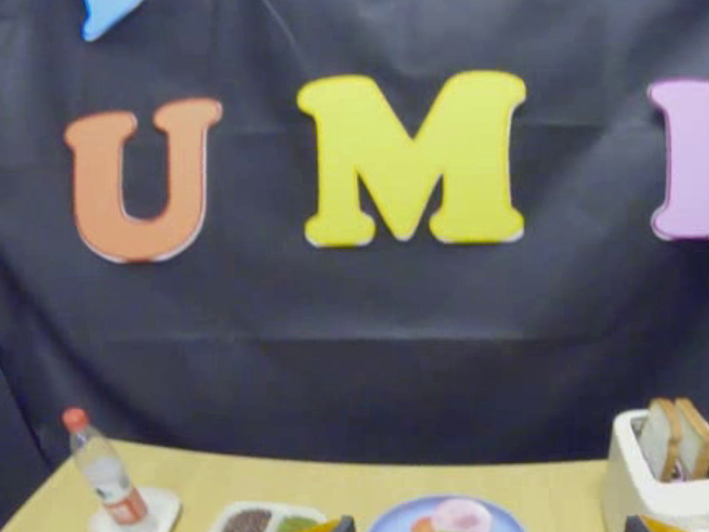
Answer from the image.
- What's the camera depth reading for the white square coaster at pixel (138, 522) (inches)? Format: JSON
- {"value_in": 23.1}
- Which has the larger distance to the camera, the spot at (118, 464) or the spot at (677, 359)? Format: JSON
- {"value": "spot at (677, 359)"}
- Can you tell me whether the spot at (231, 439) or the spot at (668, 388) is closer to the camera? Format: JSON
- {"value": "spot at (668, 388)"}
